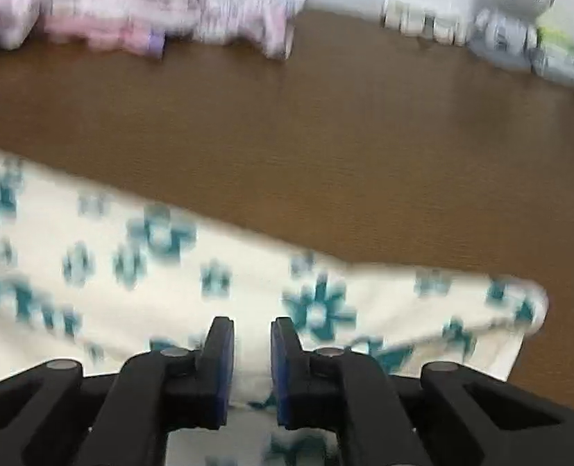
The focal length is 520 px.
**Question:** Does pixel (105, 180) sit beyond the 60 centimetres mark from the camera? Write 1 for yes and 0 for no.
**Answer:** 0

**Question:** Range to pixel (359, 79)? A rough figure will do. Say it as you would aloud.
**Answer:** Forty-three centimetres.

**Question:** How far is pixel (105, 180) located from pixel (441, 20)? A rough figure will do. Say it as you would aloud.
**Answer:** Forty-seven centimetres.

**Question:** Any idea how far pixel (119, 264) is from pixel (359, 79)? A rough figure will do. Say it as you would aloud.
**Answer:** Thirty centimetres.

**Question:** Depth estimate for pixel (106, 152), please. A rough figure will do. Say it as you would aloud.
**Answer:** Twenty-nine centimetres.

